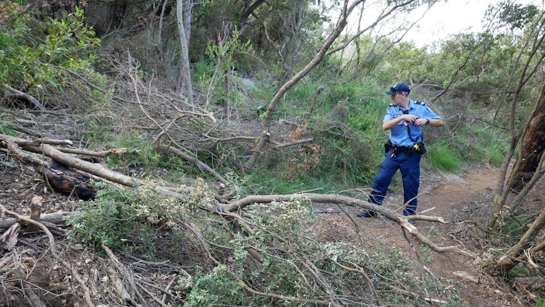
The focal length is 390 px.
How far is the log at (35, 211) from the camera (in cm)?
280.5
